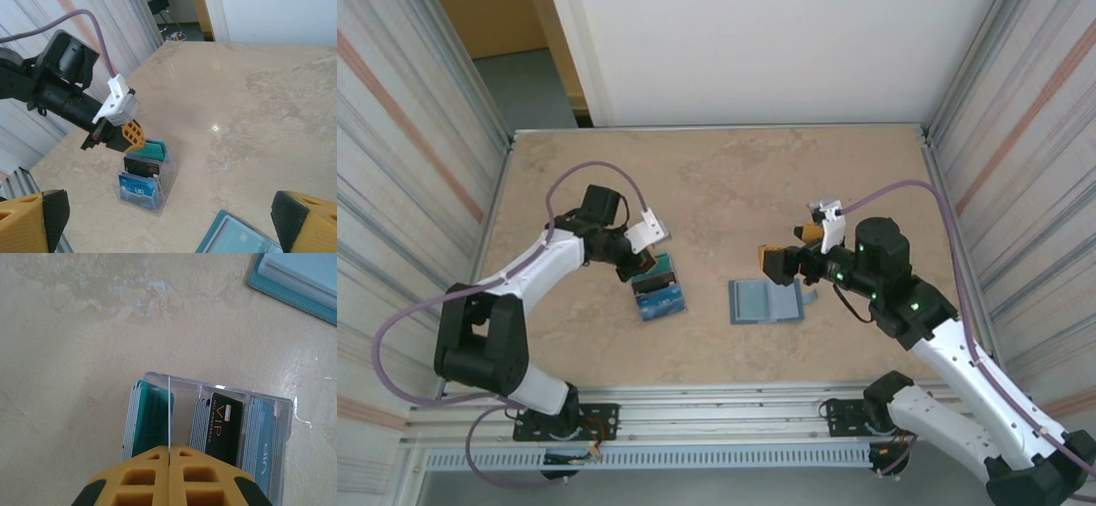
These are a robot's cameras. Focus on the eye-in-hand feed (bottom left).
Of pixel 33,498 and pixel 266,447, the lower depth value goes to pixel 266,447.
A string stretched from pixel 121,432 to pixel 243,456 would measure 0.099 meters.
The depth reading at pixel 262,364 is 0.187 meters.
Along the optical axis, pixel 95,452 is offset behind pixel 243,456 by 0.045 meters.
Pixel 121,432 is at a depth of 0.176 meters.
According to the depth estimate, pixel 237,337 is 0.190 meters from the camera.
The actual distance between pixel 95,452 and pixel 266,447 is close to 0.134 meters.
